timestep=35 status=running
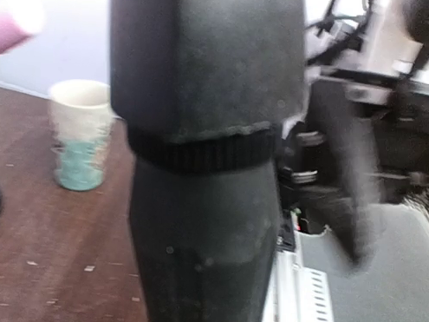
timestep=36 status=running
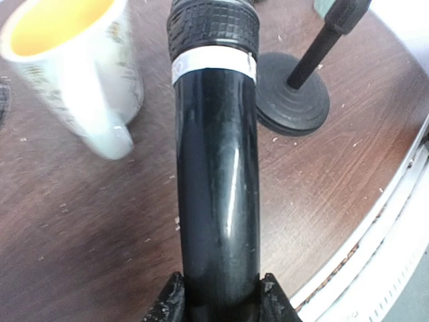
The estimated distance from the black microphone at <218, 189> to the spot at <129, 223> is 137 millimetres.
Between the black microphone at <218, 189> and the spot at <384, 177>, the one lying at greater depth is the spot at <384, 177>.
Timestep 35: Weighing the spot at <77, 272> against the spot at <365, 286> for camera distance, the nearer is the spot at <77, 272>.
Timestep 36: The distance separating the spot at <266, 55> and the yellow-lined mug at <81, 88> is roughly 211 millimetres.
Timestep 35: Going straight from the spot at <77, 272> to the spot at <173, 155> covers 305 millimetres.
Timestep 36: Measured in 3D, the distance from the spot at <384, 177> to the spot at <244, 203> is 263 millimetres.
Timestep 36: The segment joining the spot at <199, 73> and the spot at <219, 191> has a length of 44 millimetres.
